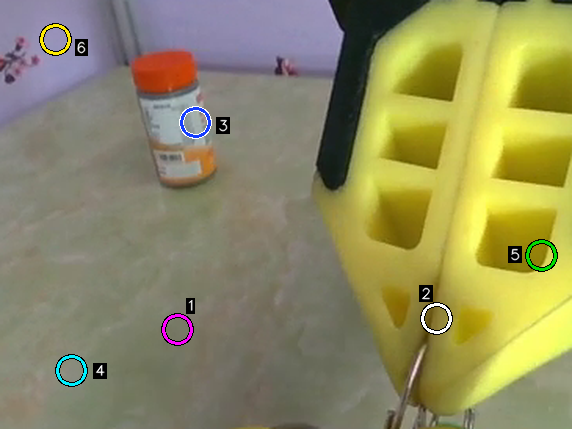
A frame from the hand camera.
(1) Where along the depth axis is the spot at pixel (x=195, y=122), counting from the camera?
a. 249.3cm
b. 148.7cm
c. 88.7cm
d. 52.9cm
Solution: d. 52.9cm
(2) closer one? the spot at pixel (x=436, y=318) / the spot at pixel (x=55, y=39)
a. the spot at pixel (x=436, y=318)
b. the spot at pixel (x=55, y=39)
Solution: a. the spot at pixel (x=436, y=318)
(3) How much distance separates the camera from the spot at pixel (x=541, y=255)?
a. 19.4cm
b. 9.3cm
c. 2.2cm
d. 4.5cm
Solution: b. 9.3cm
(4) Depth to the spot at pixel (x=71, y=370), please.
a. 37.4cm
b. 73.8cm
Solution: a. 37.4cm
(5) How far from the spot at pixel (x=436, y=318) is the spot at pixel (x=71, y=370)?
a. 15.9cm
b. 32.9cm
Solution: b. 32.9cm
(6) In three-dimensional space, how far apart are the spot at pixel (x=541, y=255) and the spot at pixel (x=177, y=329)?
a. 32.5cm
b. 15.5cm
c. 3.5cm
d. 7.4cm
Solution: a. 32.5cm
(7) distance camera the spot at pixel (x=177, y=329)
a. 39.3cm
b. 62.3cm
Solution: a. 39.3cm
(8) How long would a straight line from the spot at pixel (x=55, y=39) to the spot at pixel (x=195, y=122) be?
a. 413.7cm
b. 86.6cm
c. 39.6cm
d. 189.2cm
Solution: c. 39.6cm
